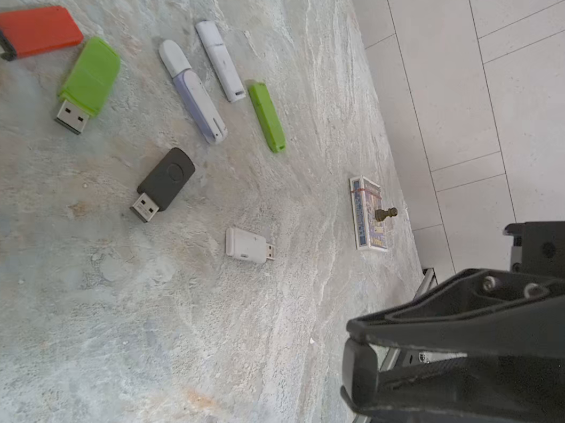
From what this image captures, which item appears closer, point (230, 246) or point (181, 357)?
point (181, 357)

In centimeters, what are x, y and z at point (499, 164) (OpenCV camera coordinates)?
(36.9, -7.3, 56.6)

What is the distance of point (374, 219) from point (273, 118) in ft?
0.615

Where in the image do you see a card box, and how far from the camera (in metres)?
(367, 213), 0.420 metres

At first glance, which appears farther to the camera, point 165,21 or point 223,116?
point 223,116

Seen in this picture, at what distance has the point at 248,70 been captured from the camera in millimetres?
322

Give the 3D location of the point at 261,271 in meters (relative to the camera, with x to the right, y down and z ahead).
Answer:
(-0.014, 0.045, 0.281)

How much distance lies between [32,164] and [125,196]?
0.139 ft

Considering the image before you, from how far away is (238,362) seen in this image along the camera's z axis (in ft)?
0.797

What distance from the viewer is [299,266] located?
32.1 cm

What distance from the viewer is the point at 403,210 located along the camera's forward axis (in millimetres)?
590

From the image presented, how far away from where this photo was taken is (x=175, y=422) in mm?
200

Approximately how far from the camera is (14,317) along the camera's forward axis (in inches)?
6.24

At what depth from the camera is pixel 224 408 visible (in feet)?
0.742

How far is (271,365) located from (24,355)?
0.154 meters

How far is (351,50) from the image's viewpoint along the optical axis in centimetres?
53.9

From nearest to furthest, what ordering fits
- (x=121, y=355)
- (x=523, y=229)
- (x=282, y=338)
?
(x=523, y=229) → (x=121, y=355) → (x=282, y=338)

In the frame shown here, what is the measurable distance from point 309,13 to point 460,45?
280 millimetres
